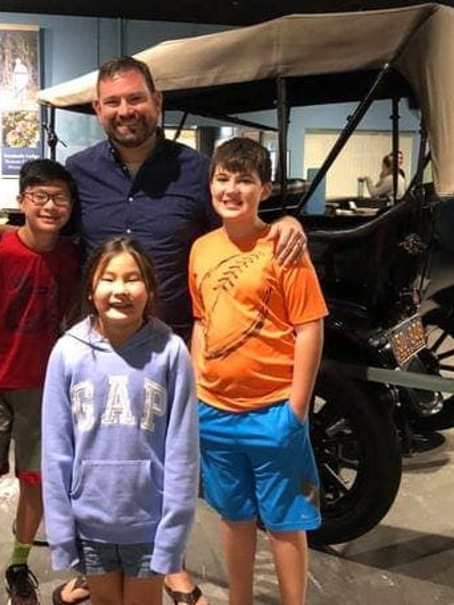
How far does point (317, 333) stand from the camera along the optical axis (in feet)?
6.03

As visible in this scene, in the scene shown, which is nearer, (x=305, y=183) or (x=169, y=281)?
(x=169, y=281)

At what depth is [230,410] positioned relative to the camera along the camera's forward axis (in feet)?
6.29

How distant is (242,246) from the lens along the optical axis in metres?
1.90

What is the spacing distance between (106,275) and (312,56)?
60.6 inches

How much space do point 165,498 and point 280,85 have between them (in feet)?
5.90

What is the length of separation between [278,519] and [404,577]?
38.8 inches

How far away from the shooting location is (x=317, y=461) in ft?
9.17

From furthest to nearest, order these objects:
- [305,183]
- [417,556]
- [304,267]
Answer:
[305,183], [417,556], [304,267]

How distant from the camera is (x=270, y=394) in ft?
6.22

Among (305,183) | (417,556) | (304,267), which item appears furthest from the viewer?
(305,183)

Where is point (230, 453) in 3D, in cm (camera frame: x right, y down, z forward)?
(1, 44, 195)

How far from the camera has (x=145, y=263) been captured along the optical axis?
1.62 metres

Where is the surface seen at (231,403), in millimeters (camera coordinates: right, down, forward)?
(12, 290, 1915)

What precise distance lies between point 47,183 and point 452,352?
2916mm

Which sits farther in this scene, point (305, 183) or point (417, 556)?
point (305, 183)

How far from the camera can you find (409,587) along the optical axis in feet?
8.41

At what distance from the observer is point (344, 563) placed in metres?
2.69

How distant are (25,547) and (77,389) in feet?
3.38

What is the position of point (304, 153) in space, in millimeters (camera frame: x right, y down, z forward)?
(1182, -2284, 10169)

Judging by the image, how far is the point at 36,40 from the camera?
8.66 m

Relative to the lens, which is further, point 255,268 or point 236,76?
point 236,76

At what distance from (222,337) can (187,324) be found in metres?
0.34
